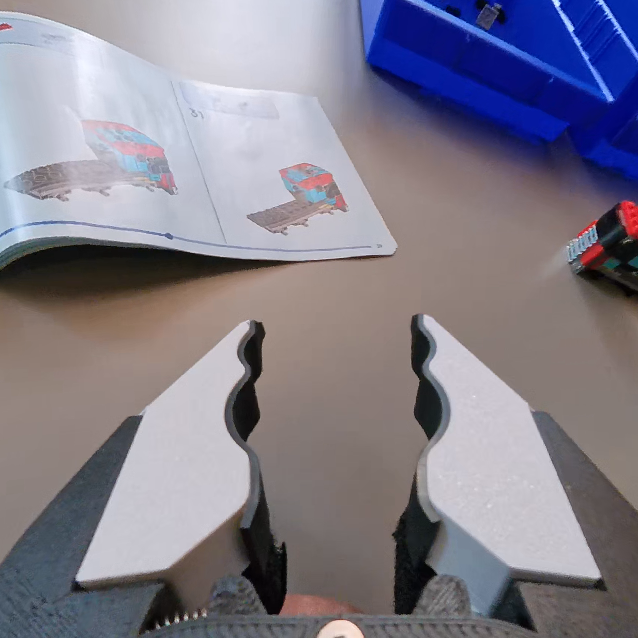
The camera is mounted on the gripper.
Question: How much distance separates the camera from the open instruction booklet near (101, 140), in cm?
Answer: approximately 18.9 cm

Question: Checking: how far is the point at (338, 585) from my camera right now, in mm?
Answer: approximately 137 mm

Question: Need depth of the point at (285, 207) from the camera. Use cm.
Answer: approximately 23.0 cm

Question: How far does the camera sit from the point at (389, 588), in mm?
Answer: approximately 142 mm

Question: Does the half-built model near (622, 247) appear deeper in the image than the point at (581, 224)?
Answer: no

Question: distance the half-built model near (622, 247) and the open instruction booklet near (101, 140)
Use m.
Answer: approximately 0.302 m

